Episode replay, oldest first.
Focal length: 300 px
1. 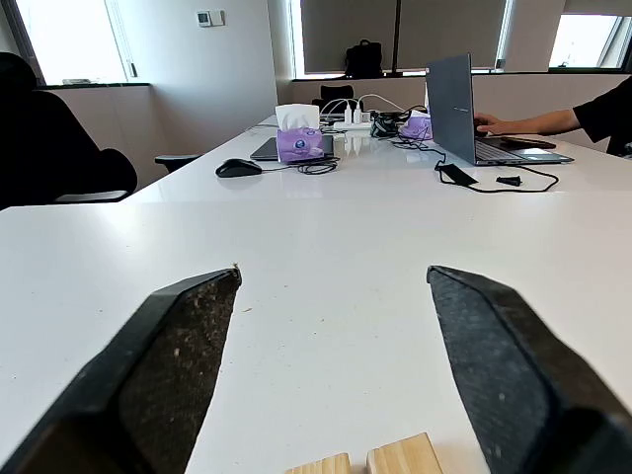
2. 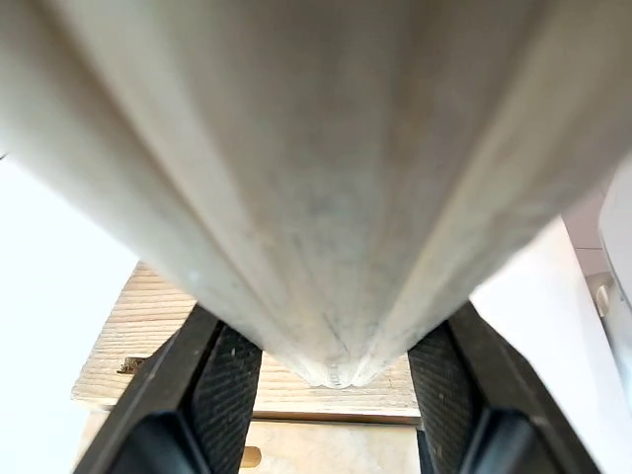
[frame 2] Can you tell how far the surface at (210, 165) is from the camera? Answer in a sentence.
That's 4.0 cm.

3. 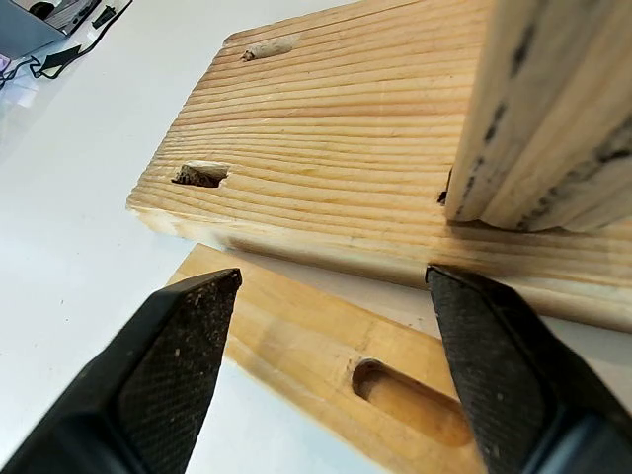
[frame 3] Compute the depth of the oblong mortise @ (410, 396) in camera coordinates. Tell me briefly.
Around 9.3 cm.

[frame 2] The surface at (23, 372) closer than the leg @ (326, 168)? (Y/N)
N.

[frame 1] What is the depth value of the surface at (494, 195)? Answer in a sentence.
It's roughly 58.7 cm from the lens.

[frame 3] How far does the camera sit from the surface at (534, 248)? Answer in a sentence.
It's roughly 8.1 cm from the lens.

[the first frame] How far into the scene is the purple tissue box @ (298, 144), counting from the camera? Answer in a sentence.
It's about 78.8 cm away.

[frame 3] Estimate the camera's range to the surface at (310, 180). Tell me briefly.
Close to 12.3 cm.

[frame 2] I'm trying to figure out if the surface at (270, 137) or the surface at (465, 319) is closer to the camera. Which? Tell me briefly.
The surface at (270, 137).

